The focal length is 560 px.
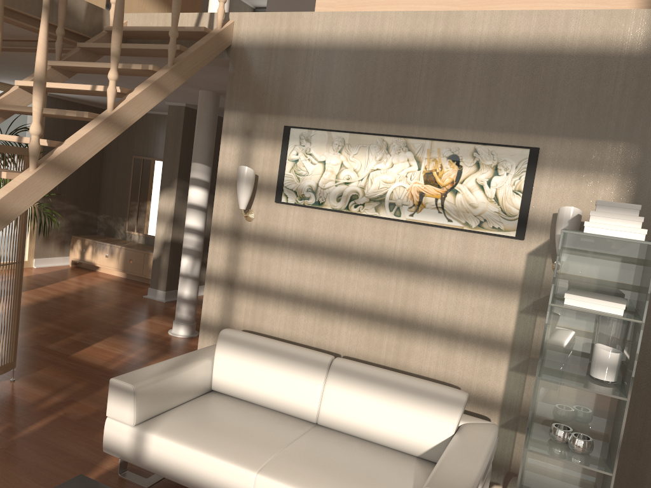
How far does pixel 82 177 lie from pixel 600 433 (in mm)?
7794

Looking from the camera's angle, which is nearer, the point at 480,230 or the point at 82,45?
the point at 480,230

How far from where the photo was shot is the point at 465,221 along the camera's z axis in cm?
311

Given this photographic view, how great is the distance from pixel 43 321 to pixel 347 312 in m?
3.53

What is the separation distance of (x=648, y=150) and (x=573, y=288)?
2.58 feet

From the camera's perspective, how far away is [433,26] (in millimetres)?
3161

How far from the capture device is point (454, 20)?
10.2 ft

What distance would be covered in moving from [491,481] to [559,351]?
0.93m

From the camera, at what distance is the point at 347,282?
3438mm

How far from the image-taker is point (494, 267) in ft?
10.1

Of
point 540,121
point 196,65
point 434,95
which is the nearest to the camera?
point 540,121

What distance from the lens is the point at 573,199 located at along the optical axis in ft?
9.49

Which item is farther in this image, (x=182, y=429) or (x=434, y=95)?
(x=434, y=95)

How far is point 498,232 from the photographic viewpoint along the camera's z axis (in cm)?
304

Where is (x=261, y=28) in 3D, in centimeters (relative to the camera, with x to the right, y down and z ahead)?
(-41, -138, 362)

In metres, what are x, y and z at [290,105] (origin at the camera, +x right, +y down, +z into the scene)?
(-0.22, -0.87, 3.56)

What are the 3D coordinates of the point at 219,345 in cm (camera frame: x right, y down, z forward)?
(-62, 60, 329)

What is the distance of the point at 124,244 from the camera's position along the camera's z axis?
8.01 meters

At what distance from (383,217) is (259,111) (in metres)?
1.10

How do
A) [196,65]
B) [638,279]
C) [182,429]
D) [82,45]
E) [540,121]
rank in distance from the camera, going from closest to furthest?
1. [638,279]
2. [182,429]
3. [540,121]
4. [196,65]
5. [82,45]

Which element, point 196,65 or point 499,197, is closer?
point 499,197

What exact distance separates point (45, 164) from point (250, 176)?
1257mm

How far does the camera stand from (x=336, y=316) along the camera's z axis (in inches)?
137
